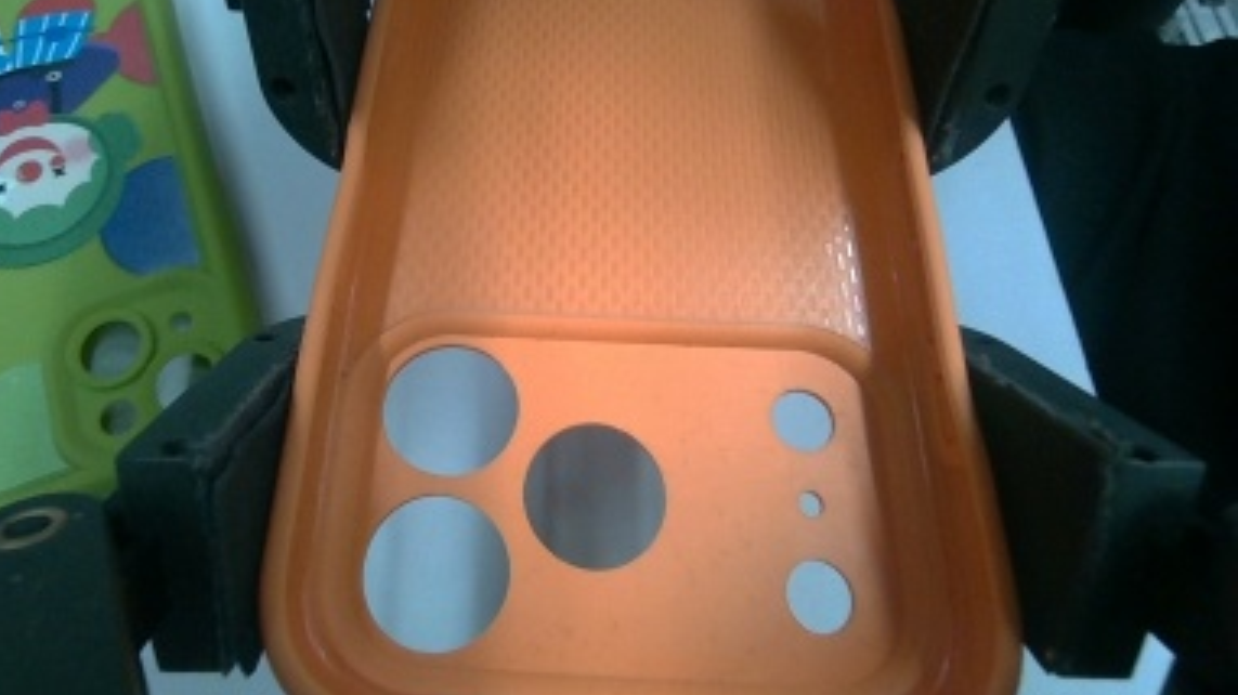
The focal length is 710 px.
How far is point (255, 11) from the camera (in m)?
0.08
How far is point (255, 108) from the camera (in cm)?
18.0
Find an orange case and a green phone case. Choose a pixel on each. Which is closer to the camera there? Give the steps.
Orange case: pixel (593, 245), depth ~ 8.7 cm
Green phone case: pixel (27, 228), depth ~ 15.5 cm
Depths: 8.7 < 15.5
Answer: orange case
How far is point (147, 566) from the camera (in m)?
0.06
